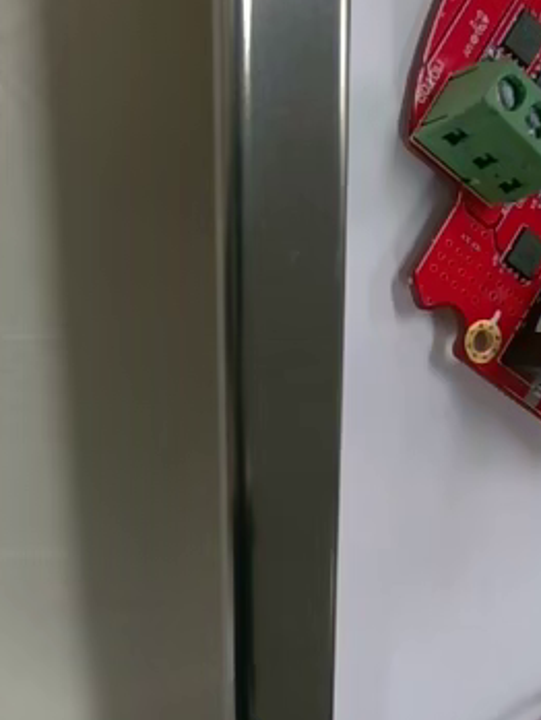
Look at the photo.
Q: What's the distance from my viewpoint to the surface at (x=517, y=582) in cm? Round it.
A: 15
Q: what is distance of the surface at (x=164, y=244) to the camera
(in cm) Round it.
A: 11
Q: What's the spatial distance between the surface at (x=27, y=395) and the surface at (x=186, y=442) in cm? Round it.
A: 2
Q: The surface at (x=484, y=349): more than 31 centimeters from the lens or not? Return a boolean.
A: false
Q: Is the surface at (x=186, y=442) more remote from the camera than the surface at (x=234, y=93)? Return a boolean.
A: true
